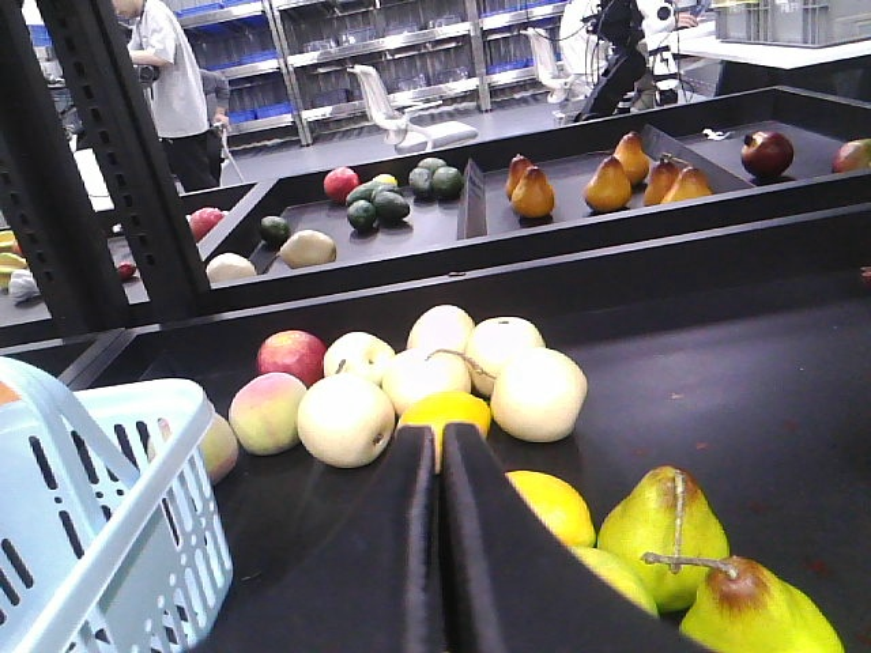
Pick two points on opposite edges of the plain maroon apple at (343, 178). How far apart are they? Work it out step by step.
Actual span ≈ 8.0 cm
Opposite edges: (327, 195), (353, 170)
Span in pixels = √((353 - 327)² + (195 - 170)²) = 36 px
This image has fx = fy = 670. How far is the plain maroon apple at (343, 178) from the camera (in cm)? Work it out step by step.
Depth = focal length · actual span / span in pixels = 670 · 8.0 / 36 = 148.9 cm
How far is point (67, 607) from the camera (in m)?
0.29
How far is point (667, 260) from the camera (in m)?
0.79
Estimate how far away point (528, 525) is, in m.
0.08
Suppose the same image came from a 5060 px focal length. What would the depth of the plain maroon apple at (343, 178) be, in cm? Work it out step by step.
Depth = focal length · actual span / span in pixels = 5060 · 8.0 / 36 = 1124.4 cm
